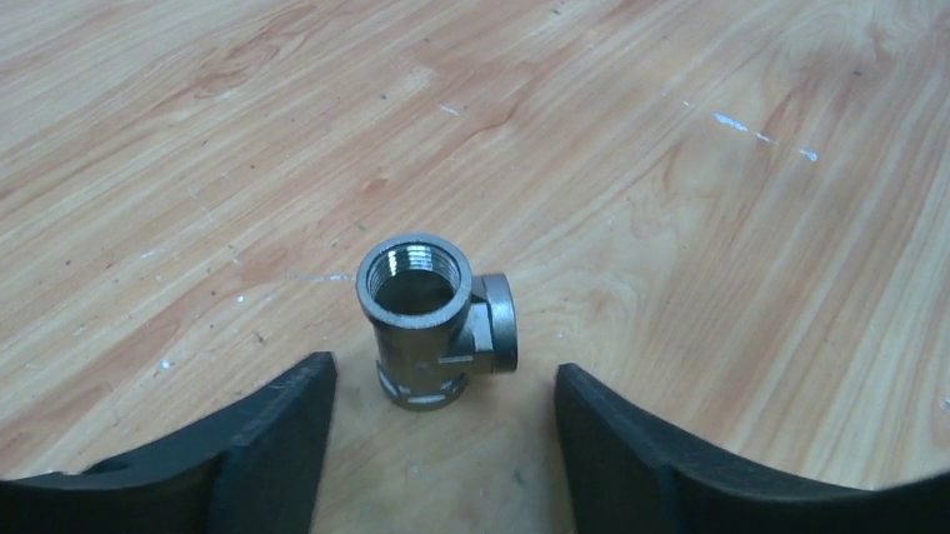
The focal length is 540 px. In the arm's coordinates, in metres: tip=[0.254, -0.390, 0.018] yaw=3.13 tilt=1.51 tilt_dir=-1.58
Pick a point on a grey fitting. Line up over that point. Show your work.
Grey fitting: at (460, 338)
Spot straight below the gripper: (447, 372)
Error right in the image ≈ 0.004 m
Error up in the image ≈ -0.005 m (measured in the arm's xy plane; from this camera angle, the point appears above the landing spot)
Image right, in the arm's axes = (cos(yaw), sin(yaw)) = (cos(3.13), sin(3.13)) = (-1.000, 0.012)
Image up, in the arm's axes = (-sin(yaw), cos(yaw)) = (-0.012, -1.000)
Move = error right * image right + error up * image up = 0.004 * (-1.000, 0.012) + (-0.005) * (-0.012, -1.000) = (-0.004, 0.005) m
New position = tip + move = (0.254, -0.390) + (-0.004, 0.005) = (0.250, -0.385) m
Distance to move = sqrt((-0.004)^2 + 0.005^2) = 0.006 m
Lined up before the move (within 0.02 m)? 0.006 < 0.02, so yes
